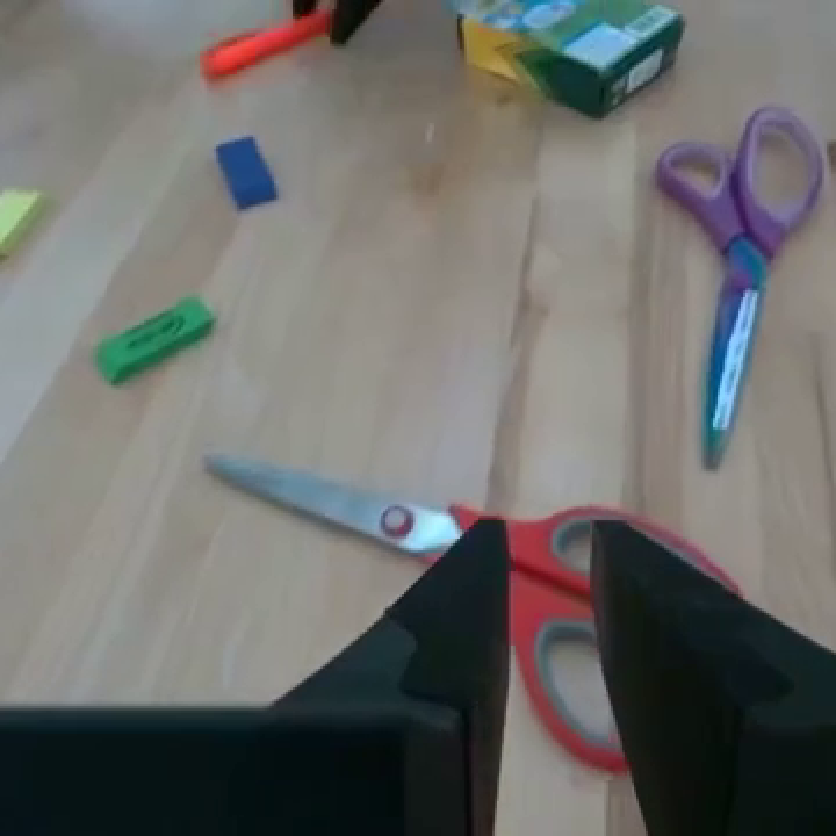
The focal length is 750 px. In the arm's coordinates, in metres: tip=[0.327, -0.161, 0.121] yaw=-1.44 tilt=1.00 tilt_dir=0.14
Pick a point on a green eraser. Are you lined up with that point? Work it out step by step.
Green eraser: pixel (170, 328)
Where the gripper would land if it went straight down: (526, 767)
Offset right in the picture ~ -0.144 m
Offset up in the picture ~ 0.171 m
Picture right, in the arm's axes = (cos(yaw), sin(yaw)) = (cos(-1.44), sin(-1.44)) = (0.130, -0.991)
Picture up, in the arm's axes = (-sin(yaw), cos(yaw)) = (0.991, 0.130)
Move = offset right * picture right + offset up * picture up = -0.144 * (0.130, -0.991) + 0.171 * (0.991, 0.130) = (0.151, 0.165) m
New position = tip + move = (0.327, -0.161) + (0.151, 0.165) = (0.478, 0.004) m
Length of the move = sqrt(0.151**2 + 0.165**2) = 0.224 m
Lined up (within 0.02 m)? 0.224 >= 0.02, so no
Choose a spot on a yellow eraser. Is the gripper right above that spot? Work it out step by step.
Yellow eraser: pixel (5, 221)
Where the gripper would land if it went straight down: (526, 767)
Offset right in the picture ~ -0.245 m
Offset up in the picture ~ 0.247 m
Picture right, in the arm's axes = (cos(yaw), sin(yaw)) = (cos(-1.44), sin(-1.44)) = (0.130, -0.991)
Picture up, in the arm's axes = (-sin(yaw), cos(yaw)) = (0.991, 0.130)
Move = offset right * picture right + offset up * picture up = -0.245 * (0.130, -0.991) + 0.247 * (0.991, 0.130) = (0.213, 0.275) m
New position = tip + move = (0.327, -0.161) + (0.213, 0.275) = (0.540, 0.114) m
Length of the move = sqrt(0.213**2 + 0.275**2) = 0.348 m
Lined up (within 0.02 m)? 0.348 >= 0.02, so no
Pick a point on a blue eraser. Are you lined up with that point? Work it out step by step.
Blue eraser: pixel (242, 166)
Where the gripper would land if it went straight down: (526, 767)
Offset right in the picture ~ -0.134 m
Offset up in the picture ~ 0.283 m
Picture right, in the arm's axes = (cos(yaw), sin(yaw)) = (cos(-1.44), sin(-1.44)) = (0.130, -0.991)
Picture up, in the arm's axes = (-sin(yaw), cos(yaw)) = (0.991, 0.130)
Move = offset right * picture right + offset up * picture up = -0.134 * (0.130, -0.991) + 0.283 * (0.991, 0.130) = (0.263, 0.170) m
New position = tip + move = (0.327, -0.161) + (0.263, 0.170) = (0.590, 0.009) m
Length of the move = sqrt(0.263**2 + 0.170**2) = 0.313 m
Lined up (within 0.02 m)? 0.313 >= 0.02, so no
